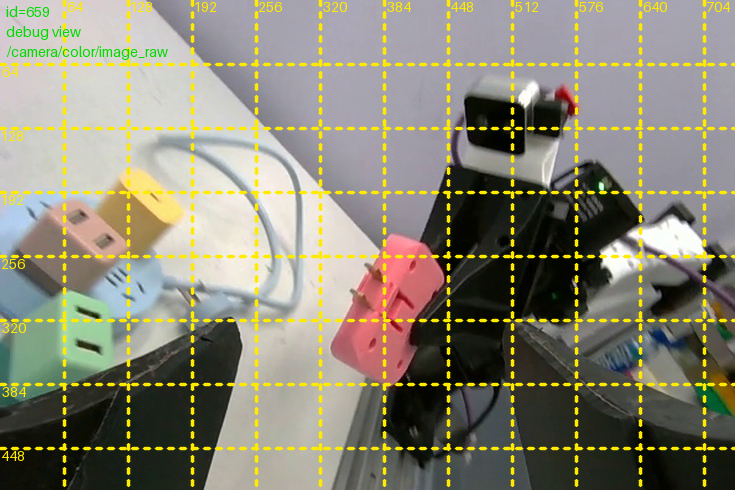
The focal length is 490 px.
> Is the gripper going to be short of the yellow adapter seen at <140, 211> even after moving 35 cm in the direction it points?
no
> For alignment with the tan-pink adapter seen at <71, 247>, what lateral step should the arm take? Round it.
left: 16 cm
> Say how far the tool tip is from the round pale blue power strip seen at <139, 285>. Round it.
23 cm
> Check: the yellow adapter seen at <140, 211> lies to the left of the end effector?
yes
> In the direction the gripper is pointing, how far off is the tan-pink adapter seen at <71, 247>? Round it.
9 cm
